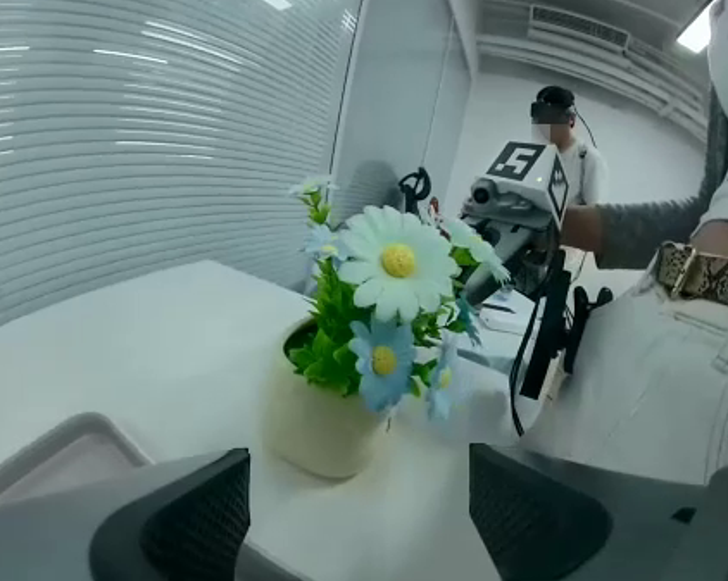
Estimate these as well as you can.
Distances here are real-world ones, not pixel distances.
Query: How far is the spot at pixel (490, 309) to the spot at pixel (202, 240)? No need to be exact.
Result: Roughly 76 centimeters in a straight line.
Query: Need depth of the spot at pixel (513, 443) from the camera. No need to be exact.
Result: Roughly 21 centimeters.
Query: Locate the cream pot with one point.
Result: (321, 426)
